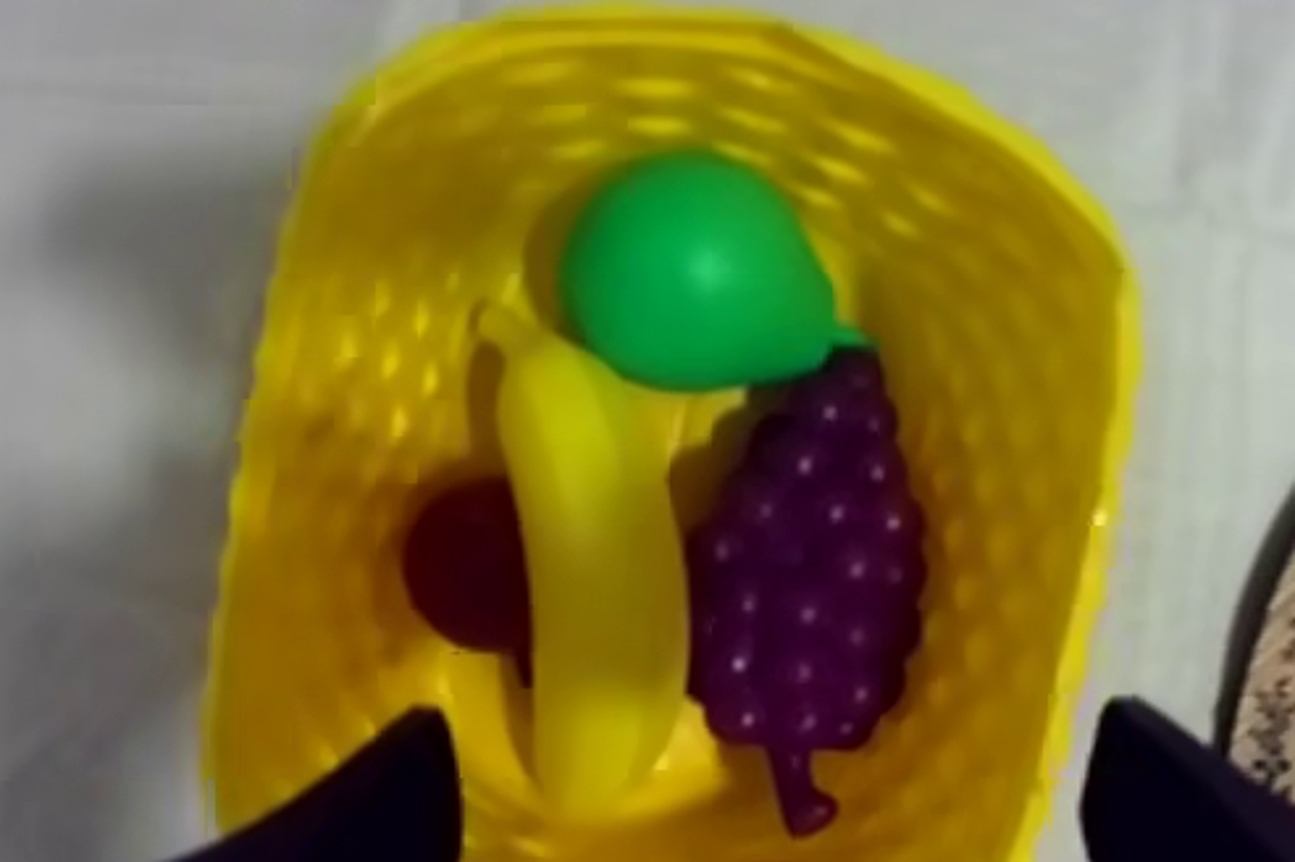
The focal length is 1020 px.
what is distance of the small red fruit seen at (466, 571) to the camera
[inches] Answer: The small red fruit seen at (466, 571) sits 10.8 in from the camera.
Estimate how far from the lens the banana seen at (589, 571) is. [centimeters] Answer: Measured from the camera, the banana seen at (589, 571) is 24.6 cm away.
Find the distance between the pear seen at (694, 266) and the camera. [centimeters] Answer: The pear seen at (694, 266) lies at roughly 25.9 cm from the camera.
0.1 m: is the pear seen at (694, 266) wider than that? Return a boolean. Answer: False
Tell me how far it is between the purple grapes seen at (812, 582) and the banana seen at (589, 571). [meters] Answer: The vector from the purple grapes seen at (812, 582) to the banana seen at (589, 571) has a length of 0.062 m.
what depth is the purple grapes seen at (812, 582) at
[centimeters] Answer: In this image, the depth of the purple grapes seen at (812, 582) is roughly 27.1 cm.
